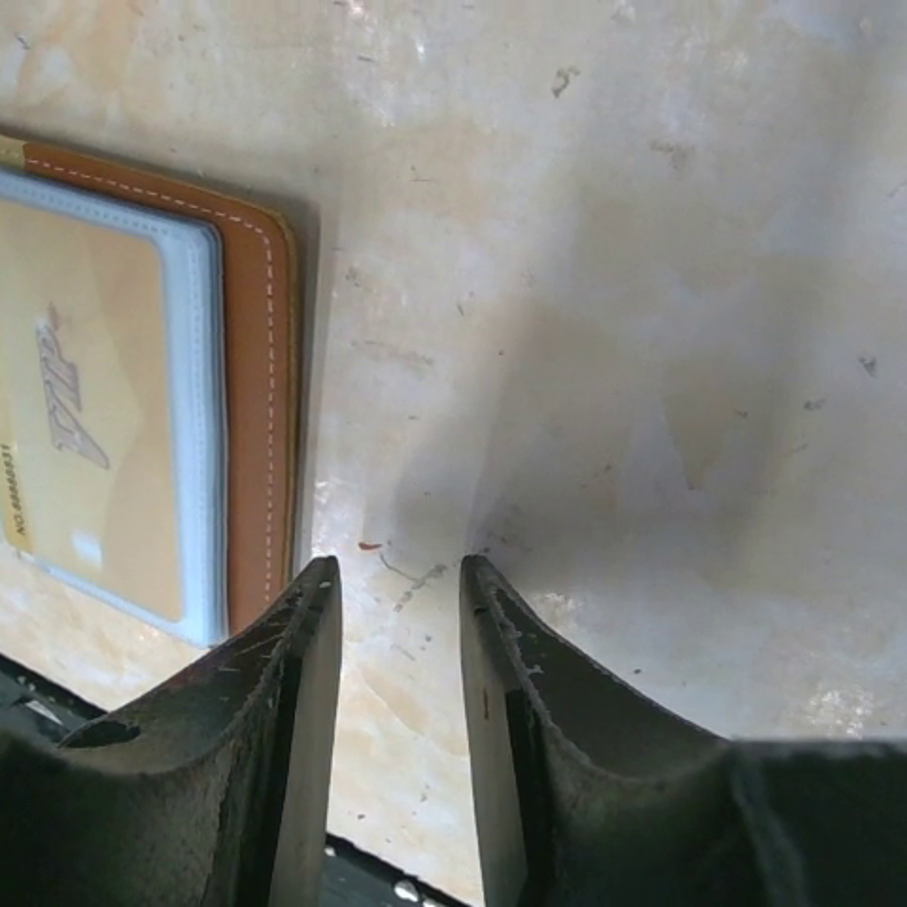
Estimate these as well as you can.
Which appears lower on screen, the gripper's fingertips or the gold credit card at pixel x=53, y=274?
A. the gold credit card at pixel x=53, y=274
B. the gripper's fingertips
B
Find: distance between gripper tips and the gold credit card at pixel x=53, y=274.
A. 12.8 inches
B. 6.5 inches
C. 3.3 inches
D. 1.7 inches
C
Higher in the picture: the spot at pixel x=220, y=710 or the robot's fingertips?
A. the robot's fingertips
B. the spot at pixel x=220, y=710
A
